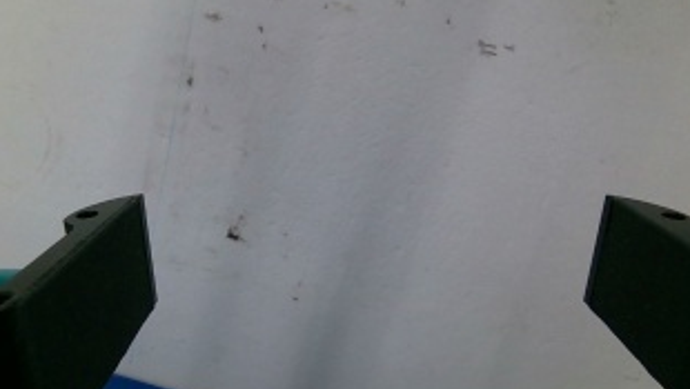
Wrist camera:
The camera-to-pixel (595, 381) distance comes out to 23 centimeters.
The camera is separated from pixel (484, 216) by 22 centimeters.
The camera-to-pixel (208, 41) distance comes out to 23 centimeters.
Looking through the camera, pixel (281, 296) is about 23 centimeters away.
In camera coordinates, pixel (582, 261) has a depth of 22 centimeters.
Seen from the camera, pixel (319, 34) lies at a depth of 22 centimeters.
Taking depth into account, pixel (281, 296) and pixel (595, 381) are 15 centimeters apart.
